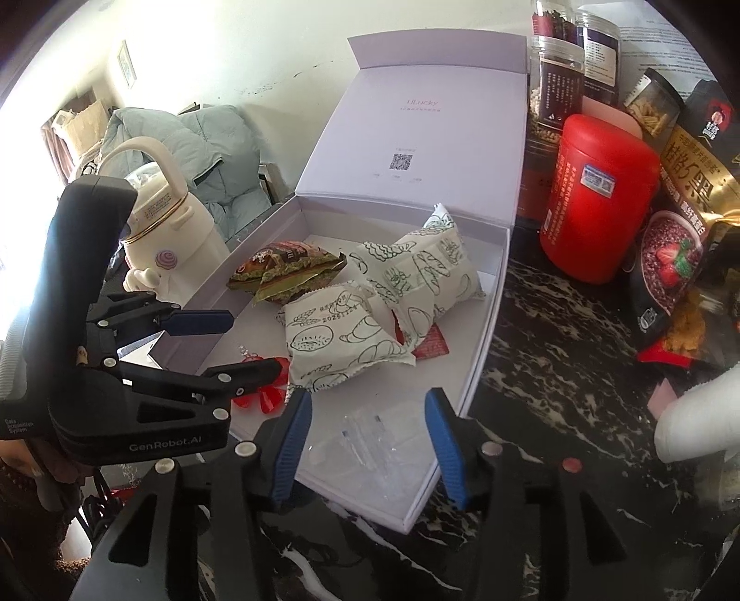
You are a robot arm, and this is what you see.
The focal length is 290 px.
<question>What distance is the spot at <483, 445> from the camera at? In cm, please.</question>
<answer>7.9 centimeters</answer>
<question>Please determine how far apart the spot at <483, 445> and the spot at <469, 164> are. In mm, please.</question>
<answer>233 millimeters</answer>
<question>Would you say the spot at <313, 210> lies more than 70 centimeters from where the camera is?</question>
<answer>nope</answer>
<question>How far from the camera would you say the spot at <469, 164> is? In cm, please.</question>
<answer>21.7 centimeters</answer>
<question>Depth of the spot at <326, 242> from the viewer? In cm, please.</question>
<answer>31.1 centimeters</answer>
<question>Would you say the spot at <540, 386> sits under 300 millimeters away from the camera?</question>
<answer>yep</answer>
